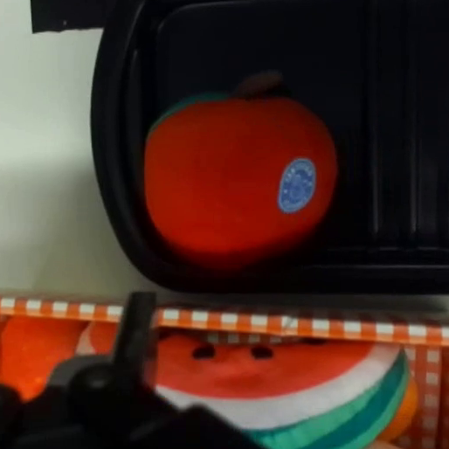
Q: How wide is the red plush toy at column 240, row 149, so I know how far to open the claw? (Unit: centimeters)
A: I'd estimate 8.3 cm.
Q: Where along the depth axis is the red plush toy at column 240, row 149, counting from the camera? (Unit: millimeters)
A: 251 mm, roughly.
